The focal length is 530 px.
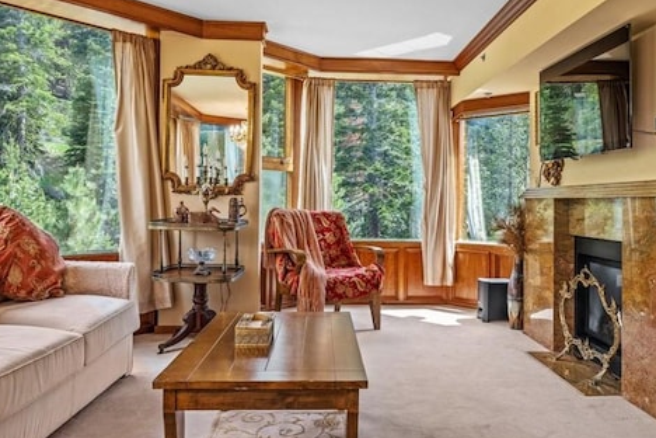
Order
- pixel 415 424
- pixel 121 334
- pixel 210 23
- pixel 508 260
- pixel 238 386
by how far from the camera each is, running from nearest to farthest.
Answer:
1. pixel 238 386
2. pixel 415 424
3. pixel 121 334
4. pixel 210 23
5. pixel 508 260

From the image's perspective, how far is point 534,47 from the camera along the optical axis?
11.3 feet

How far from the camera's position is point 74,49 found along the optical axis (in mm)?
4051

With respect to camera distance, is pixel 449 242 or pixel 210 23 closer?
pixel 210 23

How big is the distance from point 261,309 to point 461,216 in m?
2.36

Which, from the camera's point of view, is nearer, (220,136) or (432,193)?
(220,136)

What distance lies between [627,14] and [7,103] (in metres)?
3.88

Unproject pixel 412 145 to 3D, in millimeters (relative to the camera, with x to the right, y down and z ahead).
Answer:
(923, -796, 5699)

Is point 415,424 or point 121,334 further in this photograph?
point 121,334

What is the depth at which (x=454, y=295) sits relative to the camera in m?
5.59

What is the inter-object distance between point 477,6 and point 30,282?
346 cm

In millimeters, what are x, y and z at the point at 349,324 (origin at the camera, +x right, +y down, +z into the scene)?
(104, 501, 2477)

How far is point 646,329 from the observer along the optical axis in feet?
8.69

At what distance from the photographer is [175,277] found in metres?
3.82

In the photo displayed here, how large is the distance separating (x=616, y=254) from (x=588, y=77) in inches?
43.5

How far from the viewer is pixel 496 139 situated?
5.35 metres

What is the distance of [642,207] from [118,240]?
3655 mm

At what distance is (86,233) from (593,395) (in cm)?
364

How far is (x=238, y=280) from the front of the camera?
437 centimetres

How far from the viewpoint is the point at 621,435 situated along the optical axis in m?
2.37

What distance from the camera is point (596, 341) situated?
3582 mm

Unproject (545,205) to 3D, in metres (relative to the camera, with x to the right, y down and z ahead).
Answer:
(1.69, -0.10, 4.03)

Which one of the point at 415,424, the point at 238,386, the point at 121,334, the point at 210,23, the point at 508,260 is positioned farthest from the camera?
the point at 508,260
